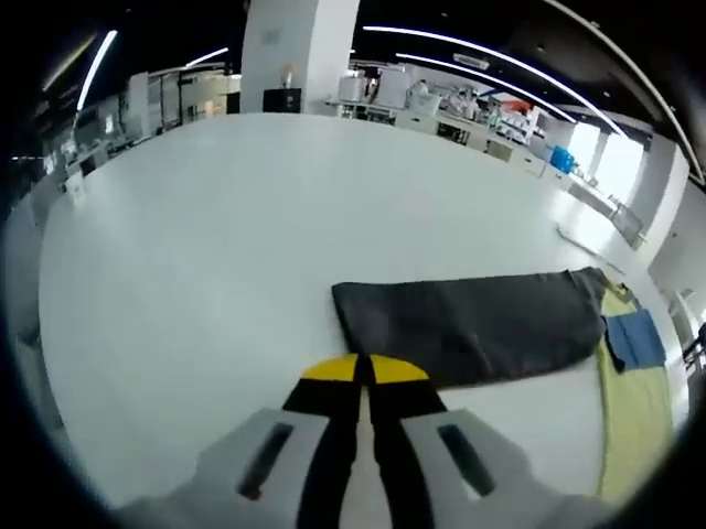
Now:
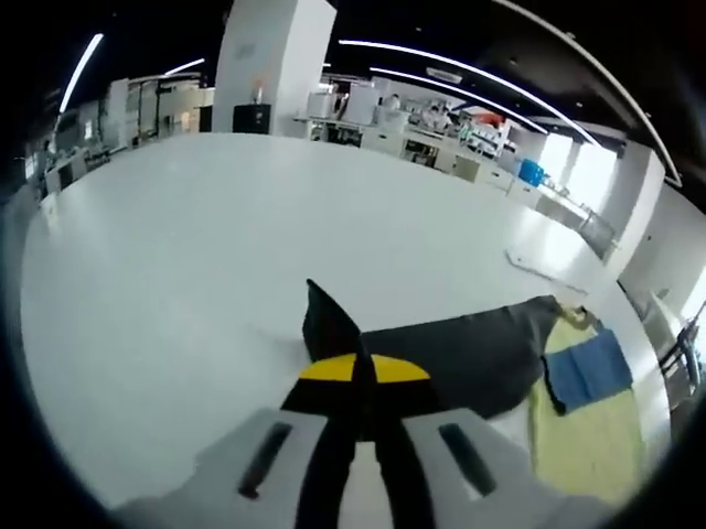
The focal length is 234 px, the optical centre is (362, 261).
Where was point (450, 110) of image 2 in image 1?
[478, 96]
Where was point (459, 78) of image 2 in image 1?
[486, 64]
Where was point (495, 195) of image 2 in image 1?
[530, 178]
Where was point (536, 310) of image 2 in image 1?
[589, 278]
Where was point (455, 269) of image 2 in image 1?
[517, 234]
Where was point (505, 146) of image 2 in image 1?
[535, 133]
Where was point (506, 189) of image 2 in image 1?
[538, 175]
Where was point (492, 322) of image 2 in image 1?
[558, 281]
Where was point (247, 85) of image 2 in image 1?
[275, 70]
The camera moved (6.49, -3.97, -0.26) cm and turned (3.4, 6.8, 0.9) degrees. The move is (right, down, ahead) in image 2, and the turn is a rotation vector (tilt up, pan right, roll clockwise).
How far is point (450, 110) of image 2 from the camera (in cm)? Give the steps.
Match in image 1: (478, 96)
Lens distortion: too large to triangulate
Estimated depth ~ 463.2 cm
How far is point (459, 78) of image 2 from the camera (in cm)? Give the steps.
Match in image 1: (486, 64)
Lens distortion: too large to triangulate
Estimated depth ~ 383.6 cm
